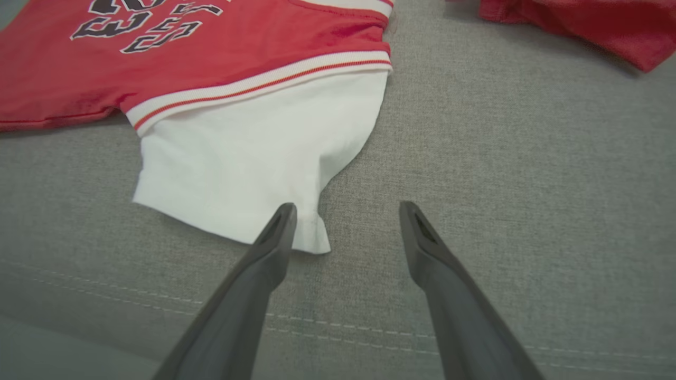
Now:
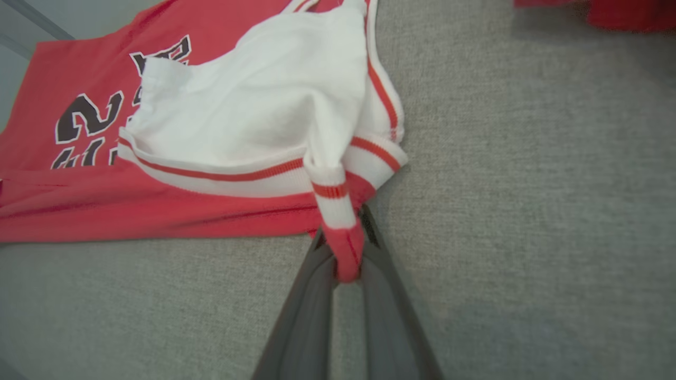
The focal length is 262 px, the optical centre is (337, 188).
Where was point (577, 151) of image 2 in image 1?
[472, 58]
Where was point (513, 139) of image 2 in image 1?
[442, 51]
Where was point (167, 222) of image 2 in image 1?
[210, 66]
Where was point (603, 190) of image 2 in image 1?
[483, 71]
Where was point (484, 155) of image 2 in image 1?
[428, 56]
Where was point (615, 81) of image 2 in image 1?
[489, 37]
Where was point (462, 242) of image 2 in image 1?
[417, 86]
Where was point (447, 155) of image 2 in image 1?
[409, 54]
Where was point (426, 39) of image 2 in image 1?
[399, 12]
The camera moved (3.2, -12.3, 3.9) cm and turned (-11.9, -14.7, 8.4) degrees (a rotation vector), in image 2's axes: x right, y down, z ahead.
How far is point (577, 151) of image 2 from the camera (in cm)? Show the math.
In image 1: (472, 58)
Lens distortion: small
With the camera's turn undone = (472, 58) rotated by (11.9, 14.7, -8.4) degrees = (572, -90)
Parallax in y = -90 - 151 = -241 px
Pixels from centre = -90 - 188 = -278 px
Depth = (focal length * move down - pixels from centre * move ahead) / parallax = (262 * (-12.3) - (-278) * 3.9) / (-241) = (-3222.6 - (-1084.2)) / (-241) = -2138.4 / (-241) = 8.9 cm
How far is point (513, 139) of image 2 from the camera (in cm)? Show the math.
In image 1: (442, 51)
Lens distortion: small
With the camera's turn undone = (442, 51) rotated by (11.9, 14.7, -8.4) degrees = (524, -85)
Parallax in y = -85 - 139 = -224 px
Pixels from centre = -85 - 188 = -273 px
Depth = (focal length * move down - pixels from centre * move ahead) / parallax = (262 * (-12.3) - (-273) * 3.9) / (-224) = (-3222.6 - (-1064.7)) / (-224) = -2157.9 / (-224) = 9.6 cm
